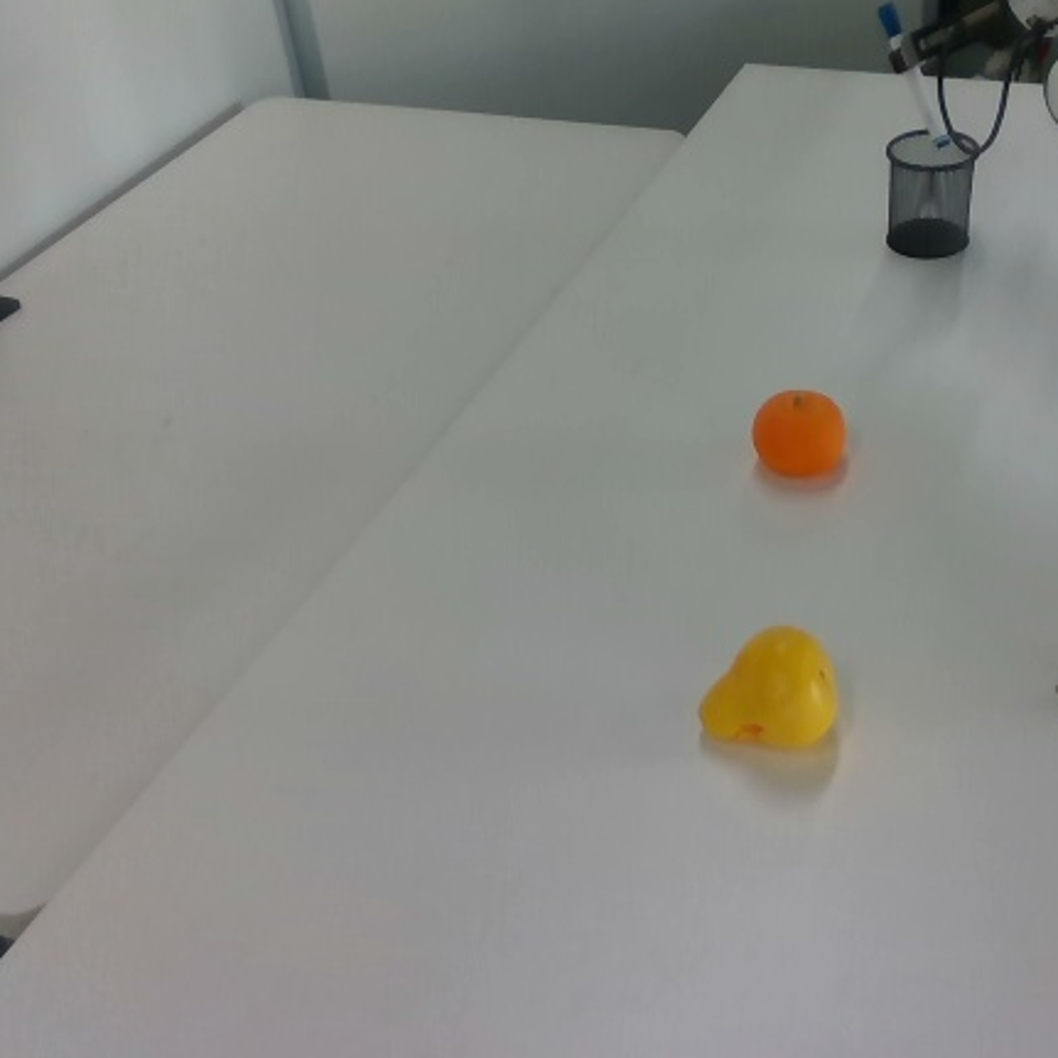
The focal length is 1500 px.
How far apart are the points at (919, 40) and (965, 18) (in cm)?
4.4
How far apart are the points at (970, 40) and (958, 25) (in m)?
0.029
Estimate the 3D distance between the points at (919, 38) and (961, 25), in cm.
3.7
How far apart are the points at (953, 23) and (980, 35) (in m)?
0.029
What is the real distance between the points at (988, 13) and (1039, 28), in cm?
5.4
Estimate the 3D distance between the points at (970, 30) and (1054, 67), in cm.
17.3
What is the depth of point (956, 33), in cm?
131.8
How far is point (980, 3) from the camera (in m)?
1.283
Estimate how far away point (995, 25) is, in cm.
128.2
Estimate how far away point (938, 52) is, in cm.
136.4
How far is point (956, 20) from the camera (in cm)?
131.0
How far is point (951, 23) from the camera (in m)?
1.315
